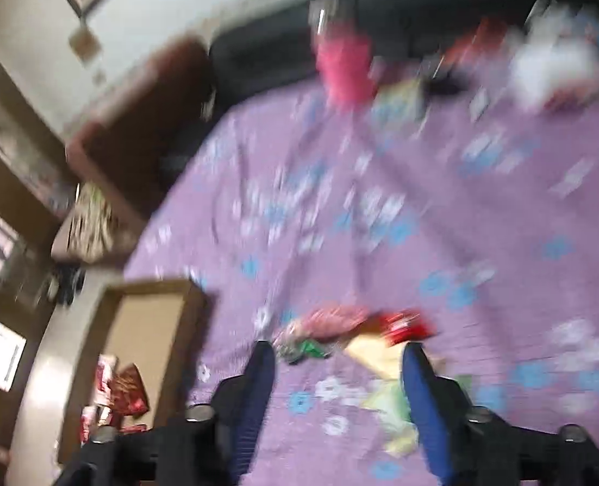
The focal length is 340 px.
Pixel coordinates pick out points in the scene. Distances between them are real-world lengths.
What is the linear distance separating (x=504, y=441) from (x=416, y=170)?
36.6cm

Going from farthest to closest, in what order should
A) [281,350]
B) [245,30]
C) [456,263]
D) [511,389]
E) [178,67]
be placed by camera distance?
[178,67] > [245,30] > [281,350] > [456,263] > [511,389]

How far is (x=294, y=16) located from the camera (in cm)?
126.0

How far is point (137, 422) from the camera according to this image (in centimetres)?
33.6

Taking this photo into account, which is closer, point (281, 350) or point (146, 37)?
point (281, 350)

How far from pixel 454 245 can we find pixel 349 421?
18.9 centimetres

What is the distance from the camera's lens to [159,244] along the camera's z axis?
21.06 inches

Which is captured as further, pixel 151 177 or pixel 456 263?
pixel 151 177

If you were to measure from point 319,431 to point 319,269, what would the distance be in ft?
0.552

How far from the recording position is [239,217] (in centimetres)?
47.4

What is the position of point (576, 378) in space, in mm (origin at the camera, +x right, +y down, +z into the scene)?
(213, 103, 175)

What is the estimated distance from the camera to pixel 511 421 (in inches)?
7.27

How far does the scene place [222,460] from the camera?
0.212ft

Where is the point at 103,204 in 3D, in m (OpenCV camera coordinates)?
(-1.265, -0.260, 1.872)

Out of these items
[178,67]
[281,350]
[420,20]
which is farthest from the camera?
[178,67]

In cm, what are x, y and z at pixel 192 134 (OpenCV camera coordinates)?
(-51.4, -51.3, 147.2)

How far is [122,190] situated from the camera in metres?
1.341

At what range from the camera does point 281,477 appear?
0.239 metres

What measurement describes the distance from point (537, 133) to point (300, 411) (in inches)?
16.69

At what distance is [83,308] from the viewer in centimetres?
222.9

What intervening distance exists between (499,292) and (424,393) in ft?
0.709

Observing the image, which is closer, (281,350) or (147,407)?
(281,350)

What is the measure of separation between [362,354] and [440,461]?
215 millimetres
